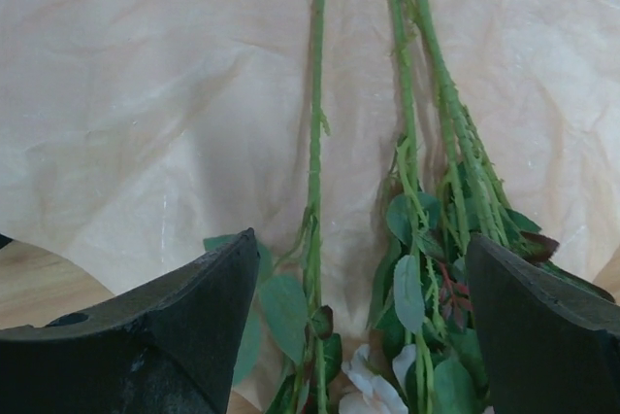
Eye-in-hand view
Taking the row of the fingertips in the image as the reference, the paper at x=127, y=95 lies above it.
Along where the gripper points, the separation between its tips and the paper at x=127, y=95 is 7.7 centimeters.
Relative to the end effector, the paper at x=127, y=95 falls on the left.
